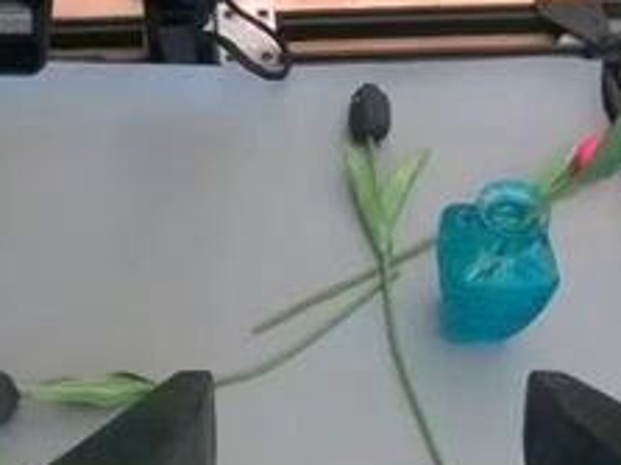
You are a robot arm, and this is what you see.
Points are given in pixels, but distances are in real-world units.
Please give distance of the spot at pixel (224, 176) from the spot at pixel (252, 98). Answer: Approximately 3.4 in.
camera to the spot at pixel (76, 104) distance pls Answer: Approximately 29.5 in.
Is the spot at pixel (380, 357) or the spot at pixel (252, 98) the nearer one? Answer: The spot at pixel (380, 357).
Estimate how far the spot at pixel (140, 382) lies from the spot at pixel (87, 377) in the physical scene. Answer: Approximately 1.5 in.
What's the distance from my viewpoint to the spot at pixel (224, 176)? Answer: Approximately 27.9 in.
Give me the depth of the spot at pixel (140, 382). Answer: Approximately 23.3 in.
